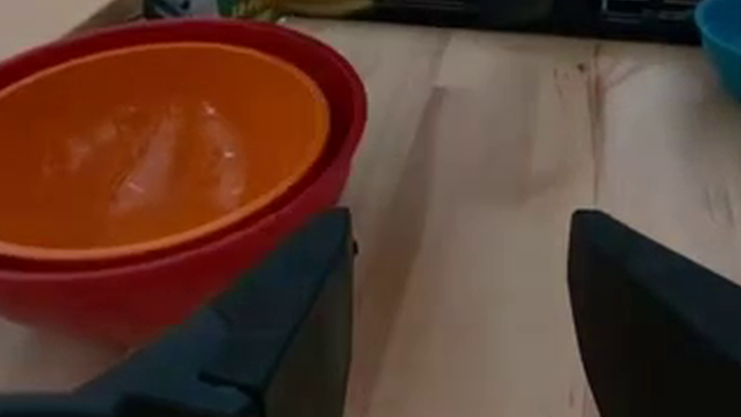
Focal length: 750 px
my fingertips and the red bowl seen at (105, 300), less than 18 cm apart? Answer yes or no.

no

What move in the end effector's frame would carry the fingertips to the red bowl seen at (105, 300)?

left: 15.0 cm; down: 13.8 cm; forward: 19.5 cm

